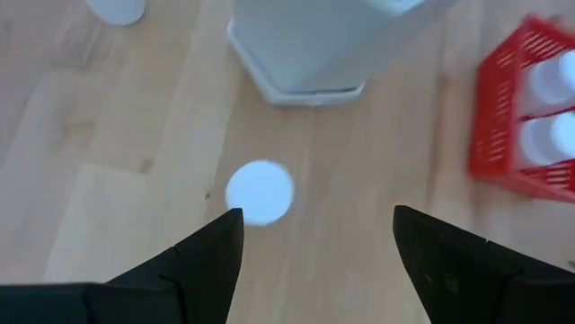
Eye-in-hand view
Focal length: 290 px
Would the basket @ (x=537, y=40) sit on the right once the photo is rotated through 180 degrees?
(a) yes
(b) no
Answer:
b
Splitting the image down the middle, would the left piece hold more or less of the white-capped bottle @ (x=545, y=136) than the right piece?
(a) more
(b) less
Answer:
b
Suppose a coordinate system puts the white-capped bottle @ (x=545, y=136) at a higher x than the round cap @ (x=260, y=184). Toward which image side, right or left, does x increase?
(a) left
(b) right
Answer:
b
After the wrist spins the camera 360 degrees about its viewing axis, where does the basket @ (x=537, y=40) appear, left or right?
(a) right
(b) left
Answer:
a
